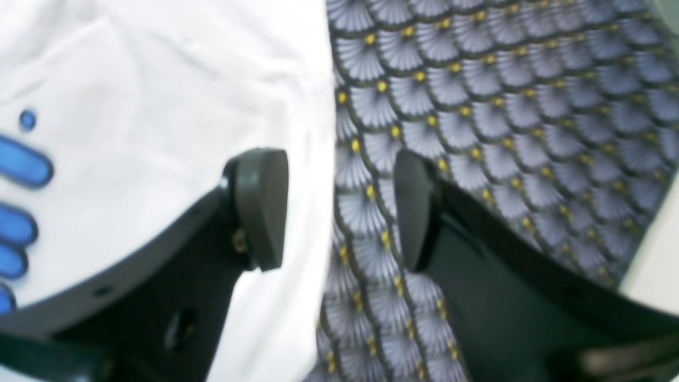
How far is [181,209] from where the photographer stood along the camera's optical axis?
0.495 feet

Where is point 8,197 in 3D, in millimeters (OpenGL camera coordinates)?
(-153, -3, -132)

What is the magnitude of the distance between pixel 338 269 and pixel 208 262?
0.356ft

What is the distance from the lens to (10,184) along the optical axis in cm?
13.2

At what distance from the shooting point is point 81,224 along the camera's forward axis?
140mm

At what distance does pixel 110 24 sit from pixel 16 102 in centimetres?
5.6

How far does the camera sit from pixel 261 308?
0.164 meters

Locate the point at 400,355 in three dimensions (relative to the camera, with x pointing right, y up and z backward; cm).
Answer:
(3.9, -10.5, -18.6)

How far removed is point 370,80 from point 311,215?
3.46 inches

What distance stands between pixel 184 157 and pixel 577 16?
0.931 ft

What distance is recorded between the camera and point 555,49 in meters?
0.207

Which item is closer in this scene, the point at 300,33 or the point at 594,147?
the point at 300,33

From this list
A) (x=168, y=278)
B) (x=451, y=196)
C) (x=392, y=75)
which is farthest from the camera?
(x=392, y=75)

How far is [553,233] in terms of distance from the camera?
0.210 metres

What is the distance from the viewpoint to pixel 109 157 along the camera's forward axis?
142 millimetres

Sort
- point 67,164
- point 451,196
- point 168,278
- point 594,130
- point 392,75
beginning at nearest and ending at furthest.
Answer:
point 168,278 < point 451,196 < point 67,164 < point 392,75 < point 594,130

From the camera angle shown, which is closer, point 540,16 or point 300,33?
point 300,33

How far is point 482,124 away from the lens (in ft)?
0.639

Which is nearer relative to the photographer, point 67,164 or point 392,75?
point 67,164

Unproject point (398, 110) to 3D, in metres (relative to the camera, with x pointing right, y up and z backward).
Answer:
(0.036, 0.050, -0.180)

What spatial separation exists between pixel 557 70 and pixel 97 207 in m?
0.299

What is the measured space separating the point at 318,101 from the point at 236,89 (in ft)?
0.146

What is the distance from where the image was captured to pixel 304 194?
167 mm
